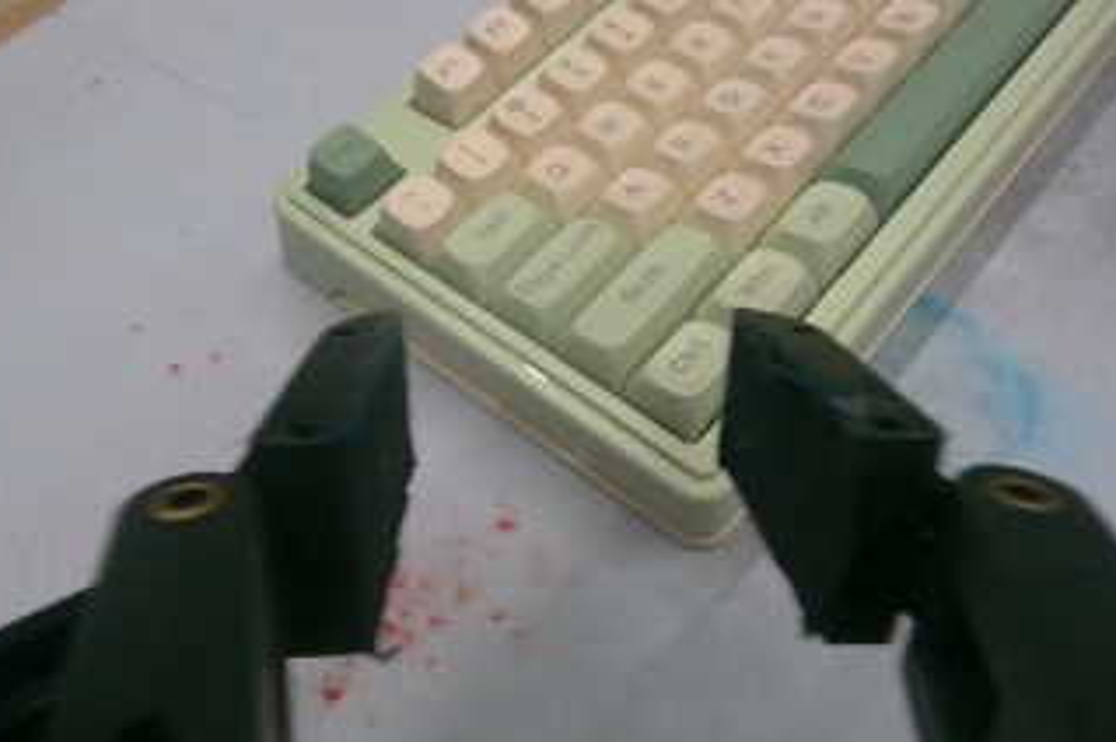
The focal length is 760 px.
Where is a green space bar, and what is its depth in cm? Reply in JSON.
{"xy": [897, 148], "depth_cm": 17.0}
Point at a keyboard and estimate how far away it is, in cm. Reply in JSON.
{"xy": [645, 166], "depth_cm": 18.2}
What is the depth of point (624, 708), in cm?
14.5
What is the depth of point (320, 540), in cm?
8.0
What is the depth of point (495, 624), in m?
0.158
